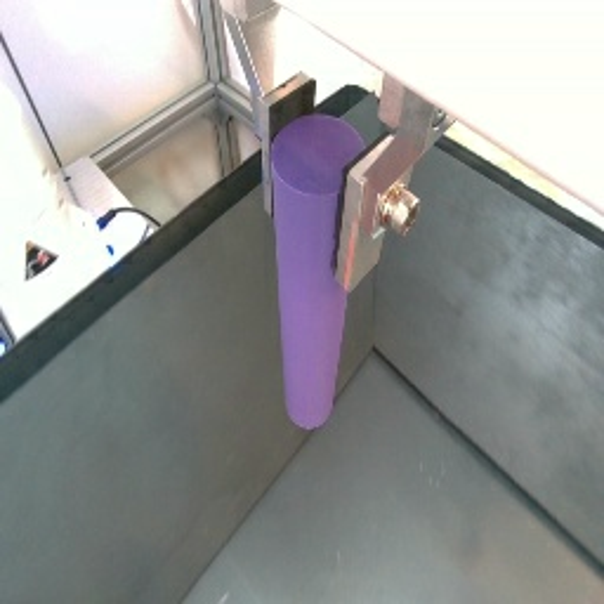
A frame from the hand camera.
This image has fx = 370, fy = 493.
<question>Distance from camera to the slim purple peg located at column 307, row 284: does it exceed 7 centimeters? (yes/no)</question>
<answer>yes</answer>
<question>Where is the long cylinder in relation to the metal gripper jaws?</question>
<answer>The cylinder is held upright between the two metal jaws.</answer>
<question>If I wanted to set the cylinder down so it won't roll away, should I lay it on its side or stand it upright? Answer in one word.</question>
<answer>Upright</answer>
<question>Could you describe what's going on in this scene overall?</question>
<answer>A metal gripper is holding a smooth purple cylinder in the corner of a dark grey, walled bin. Beyond the bin's wall there is a metal frame, along with some white items and a dark cable. The area outside the bin is brightly lit.</answer>
